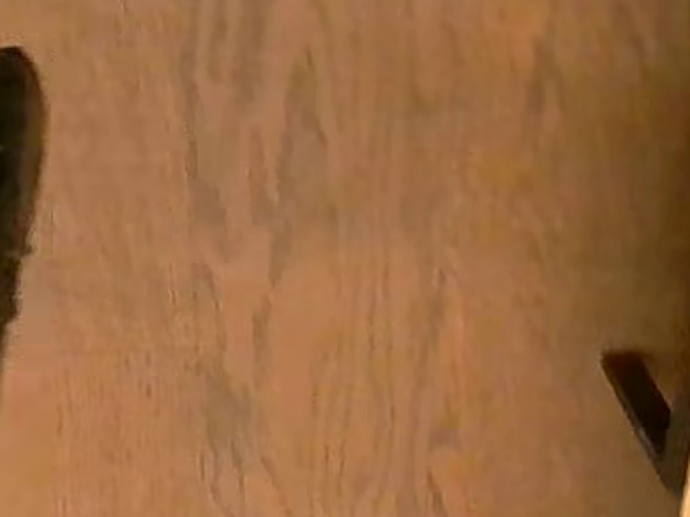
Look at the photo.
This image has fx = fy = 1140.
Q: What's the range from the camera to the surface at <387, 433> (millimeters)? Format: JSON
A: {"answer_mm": 668}
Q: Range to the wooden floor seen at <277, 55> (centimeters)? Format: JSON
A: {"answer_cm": 54.0}
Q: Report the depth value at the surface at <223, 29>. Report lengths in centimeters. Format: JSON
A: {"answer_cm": 52.9}
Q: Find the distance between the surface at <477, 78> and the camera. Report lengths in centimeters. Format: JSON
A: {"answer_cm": 55.9}
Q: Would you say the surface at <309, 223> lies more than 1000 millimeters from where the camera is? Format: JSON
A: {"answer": false}
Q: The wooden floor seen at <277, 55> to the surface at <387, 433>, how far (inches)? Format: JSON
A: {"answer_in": 9.5}
